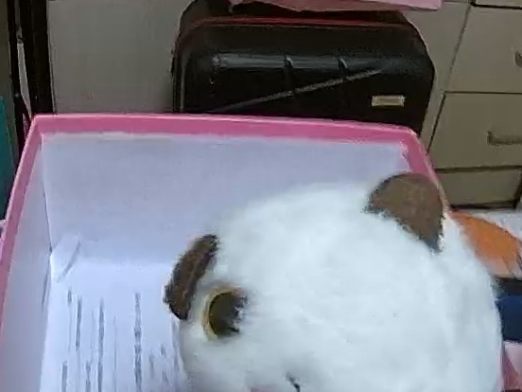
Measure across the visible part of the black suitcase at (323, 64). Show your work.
Physical size ~ 35.4 cm
Edge pixels: (174, 52), (433, 73)
Size in pixels = sqrt((433 - 174)**2 + (73 - 52)**2) = 260 px
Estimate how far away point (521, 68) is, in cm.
129.5
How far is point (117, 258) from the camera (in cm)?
39.5
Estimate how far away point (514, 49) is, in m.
1.26
